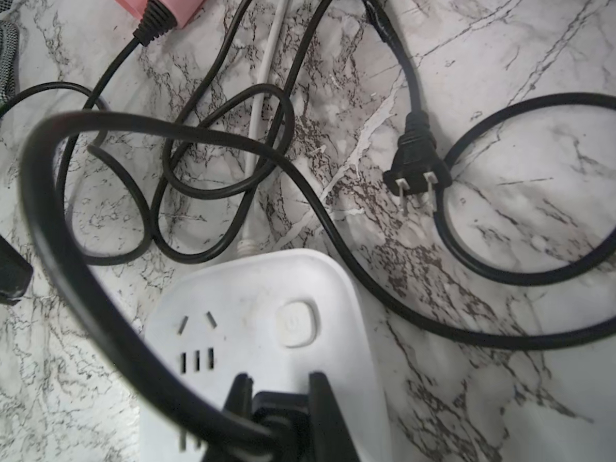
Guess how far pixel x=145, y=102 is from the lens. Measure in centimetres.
Maybe 24.2 centimetres.
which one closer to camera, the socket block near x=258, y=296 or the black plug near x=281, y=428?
Closer: the black plug
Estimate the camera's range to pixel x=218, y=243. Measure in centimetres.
It's about 18.6 centimetres away.
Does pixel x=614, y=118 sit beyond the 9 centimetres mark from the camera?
Yes
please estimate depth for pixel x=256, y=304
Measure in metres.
0.140 metres.
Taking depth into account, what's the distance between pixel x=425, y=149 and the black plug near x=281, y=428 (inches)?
It's about 4.8 inches.
